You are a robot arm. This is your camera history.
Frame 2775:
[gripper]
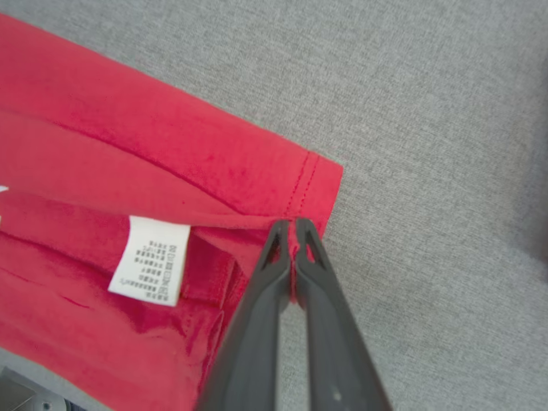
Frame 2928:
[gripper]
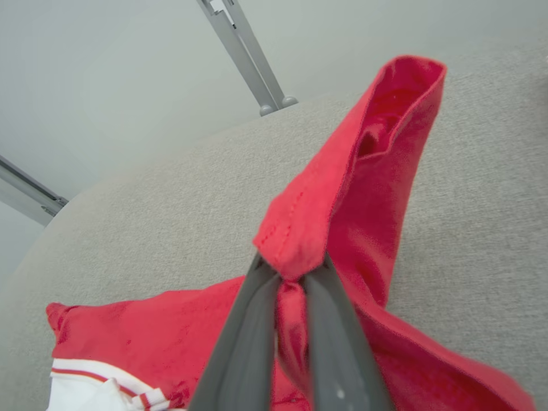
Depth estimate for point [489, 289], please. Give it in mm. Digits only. 155
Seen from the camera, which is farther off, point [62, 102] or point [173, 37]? point [62, 102]
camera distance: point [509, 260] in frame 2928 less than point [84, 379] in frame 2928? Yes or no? Yes.
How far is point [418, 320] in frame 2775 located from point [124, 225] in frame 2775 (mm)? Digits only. 155
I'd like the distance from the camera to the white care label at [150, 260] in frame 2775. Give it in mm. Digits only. 111
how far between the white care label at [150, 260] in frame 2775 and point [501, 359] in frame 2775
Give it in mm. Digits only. 184
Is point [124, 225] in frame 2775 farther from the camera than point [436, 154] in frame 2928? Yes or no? No.
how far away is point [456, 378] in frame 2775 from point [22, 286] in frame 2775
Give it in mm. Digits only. 226
